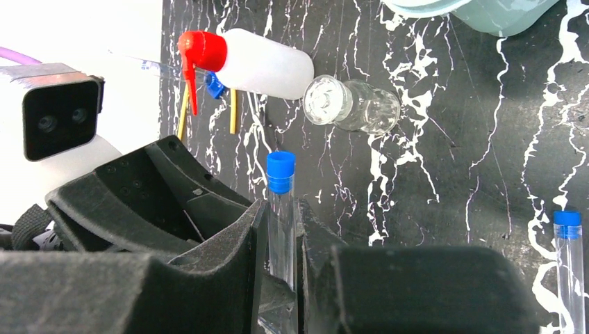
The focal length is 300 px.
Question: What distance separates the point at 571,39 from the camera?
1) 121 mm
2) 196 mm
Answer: 2

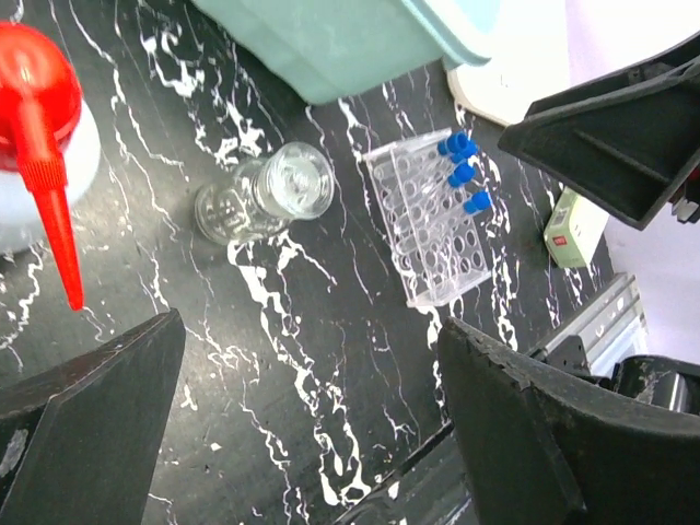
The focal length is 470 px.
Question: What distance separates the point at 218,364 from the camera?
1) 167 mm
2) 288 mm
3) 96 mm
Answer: 2

